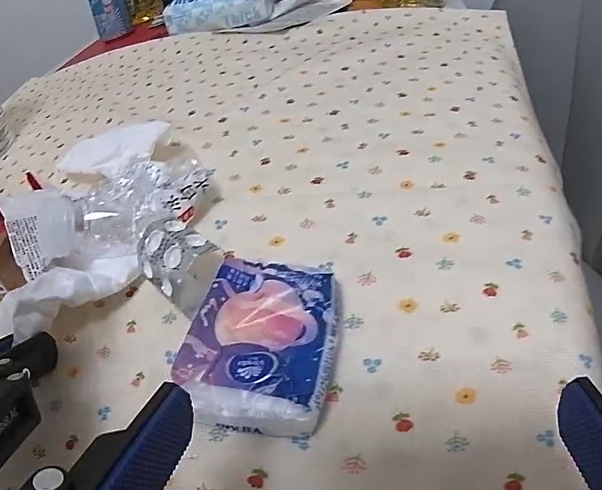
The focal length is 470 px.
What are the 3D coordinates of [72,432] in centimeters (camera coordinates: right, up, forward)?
(-10.5, -8.1, 17.7)

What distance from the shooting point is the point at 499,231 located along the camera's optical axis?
0.218 m

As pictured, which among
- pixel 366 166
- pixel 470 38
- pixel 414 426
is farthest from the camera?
pixel 470 38

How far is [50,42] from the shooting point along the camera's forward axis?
3.539ft

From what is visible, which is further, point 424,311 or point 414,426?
point 424,311

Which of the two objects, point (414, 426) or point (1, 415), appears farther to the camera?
point (414, 426)

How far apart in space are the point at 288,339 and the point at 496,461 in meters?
0.090

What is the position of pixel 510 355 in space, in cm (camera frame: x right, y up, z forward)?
(8.2, -4.4, 16.7)

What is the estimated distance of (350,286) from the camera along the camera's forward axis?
21.1 cm

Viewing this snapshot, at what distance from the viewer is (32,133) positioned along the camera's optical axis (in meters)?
0.454

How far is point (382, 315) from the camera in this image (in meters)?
0.195

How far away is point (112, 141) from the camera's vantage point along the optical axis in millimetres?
319

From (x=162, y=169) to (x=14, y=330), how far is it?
0.436 ft

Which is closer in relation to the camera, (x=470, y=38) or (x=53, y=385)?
(x=53, y=385)

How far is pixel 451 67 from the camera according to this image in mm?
374

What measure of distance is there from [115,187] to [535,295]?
23.3cm

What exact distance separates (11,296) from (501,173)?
276 mm

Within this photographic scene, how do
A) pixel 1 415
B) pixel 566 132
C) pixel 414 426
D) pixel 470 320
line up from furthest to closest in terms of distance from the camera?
pixel 566 132, pixel 470 320, pixel 414 426, pixel 1 415

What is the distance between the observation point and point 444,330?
0.183 meters

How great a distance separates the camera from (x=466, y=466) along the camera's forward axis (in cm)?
13.9

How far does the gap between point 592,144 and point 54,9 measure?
1280mm

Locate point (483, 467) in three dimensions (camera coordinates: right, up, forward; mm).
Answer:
(61, -77, 138)
